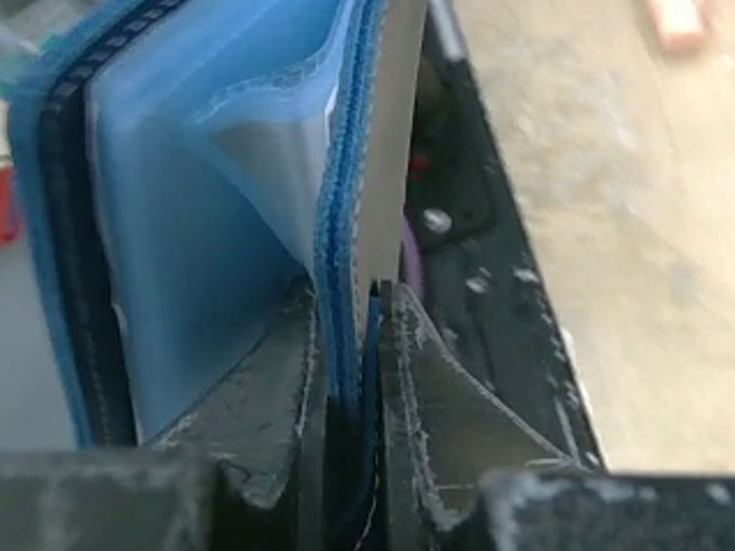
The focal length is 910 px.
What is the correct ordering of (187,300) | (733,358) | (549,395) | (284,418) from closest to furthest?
1. (284,418)
2. (187,300)
3. (733,358)
4. (549,395)

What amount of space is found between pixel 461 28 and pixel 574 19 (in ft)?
0.266

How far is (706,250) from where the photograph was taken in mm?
484

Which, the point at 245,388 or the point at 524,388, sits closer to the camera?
the point at 245,388

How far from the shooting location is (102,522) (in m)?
0.033

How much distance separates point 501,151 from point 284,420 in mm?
496

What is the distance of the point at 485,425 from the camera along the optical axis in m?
0.087

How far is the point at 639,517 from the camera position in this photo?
0.033m

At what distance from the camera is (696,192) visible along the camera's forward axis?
496mm

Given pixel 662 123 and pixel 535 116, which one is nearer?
pixel 662 123

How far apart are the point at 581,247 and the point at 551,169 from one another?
5.6cm

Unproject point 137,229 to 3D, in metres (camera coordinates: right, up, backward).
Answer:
(-0.031, 0.006, -0.121)

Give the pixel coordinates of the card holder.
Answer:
(201, 107)

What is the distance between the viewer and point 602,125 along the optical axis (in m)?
0.539

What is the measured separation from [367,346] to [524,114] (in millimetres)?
479

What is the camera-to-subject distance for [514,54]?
587mm

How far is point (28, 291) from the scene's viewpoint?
734 millimetres

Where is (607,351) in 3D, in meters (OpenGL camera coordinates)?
(0.129, -0.040, -0.493)
